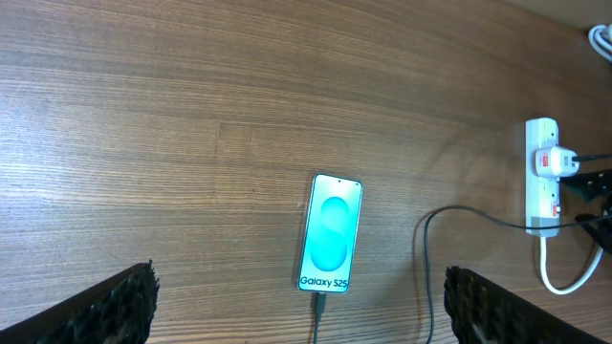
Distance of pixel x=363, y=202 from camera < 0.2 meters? No
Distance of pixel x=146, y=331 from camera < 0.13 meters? Yes
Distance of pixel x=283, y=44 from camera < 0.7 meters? Yes
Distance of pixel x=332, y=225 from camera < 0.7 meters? Yes
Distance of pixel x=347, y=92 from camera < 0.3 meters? No
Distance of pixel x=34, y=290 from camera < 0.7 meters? Yes
